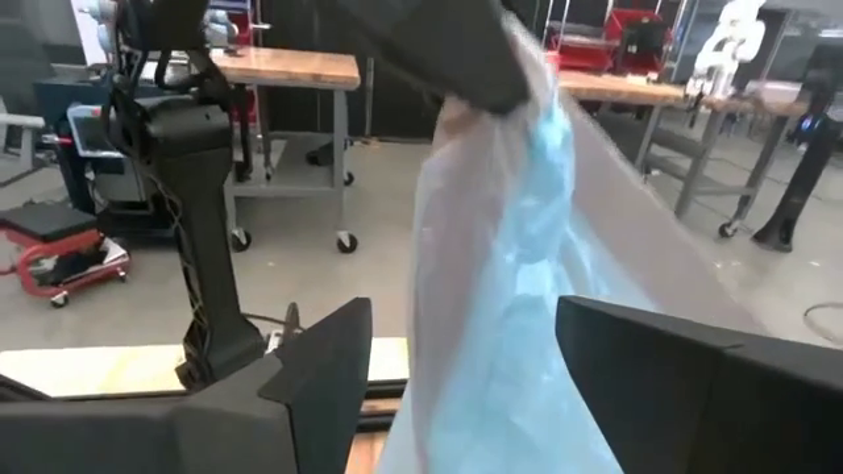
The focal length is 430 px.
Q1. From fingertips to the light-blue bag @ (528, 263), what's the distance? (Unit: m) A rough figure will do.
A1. 0.03 m

